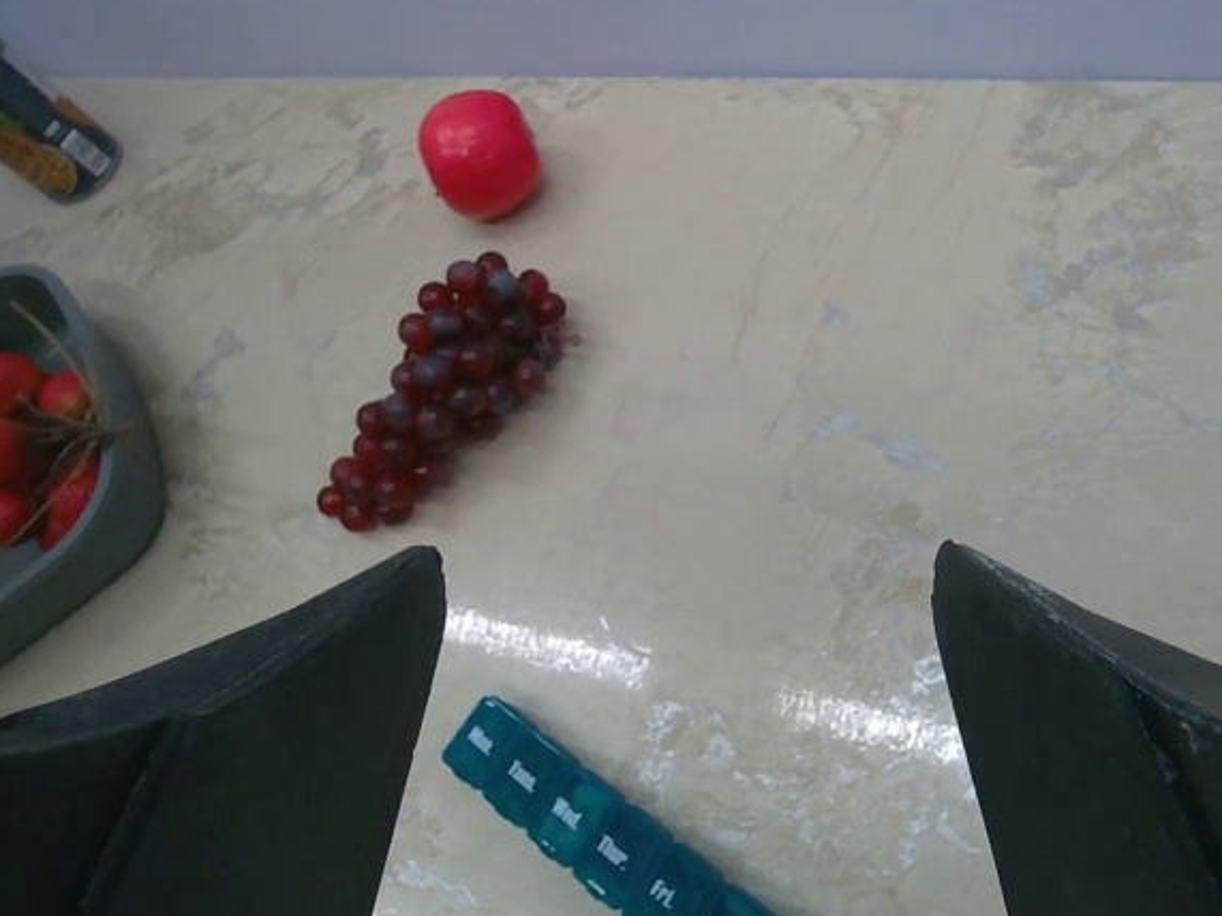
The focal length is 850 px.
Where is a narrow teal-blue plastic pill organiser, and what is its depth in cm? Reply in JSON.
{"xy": [621, 855], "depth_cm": 37.4}
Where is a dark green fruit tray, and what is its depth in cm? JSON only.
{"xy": [41, 587], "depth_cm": 47.2}
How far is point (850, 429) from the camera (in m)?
0.453
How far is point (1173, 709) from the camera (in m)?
0.077
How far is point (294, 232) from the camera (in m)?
0.610
